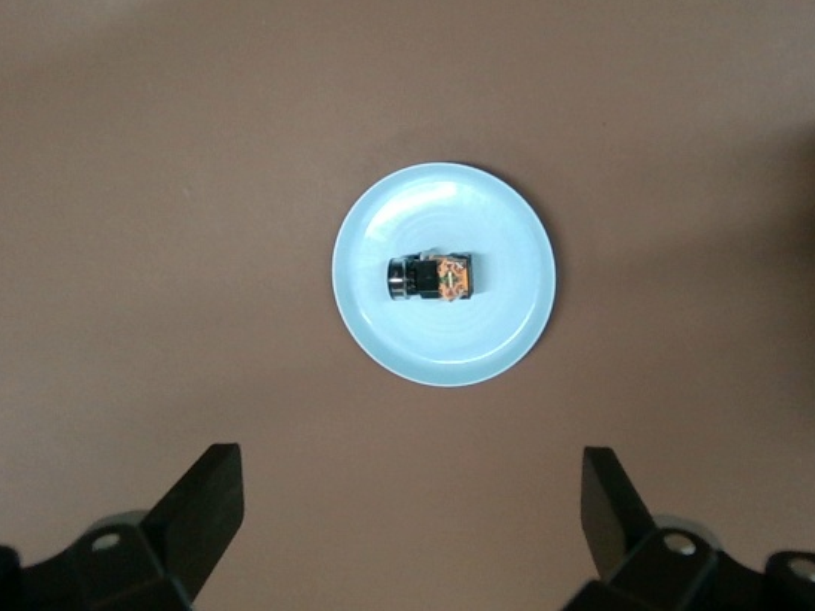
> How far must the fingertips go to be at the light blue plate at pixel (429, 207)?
33.0 centimetres
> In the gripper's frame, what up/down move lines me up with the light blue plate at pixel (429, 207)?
7.7 centimetres up
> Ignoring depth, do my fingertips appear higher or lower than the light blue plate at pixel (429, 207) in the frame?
lower
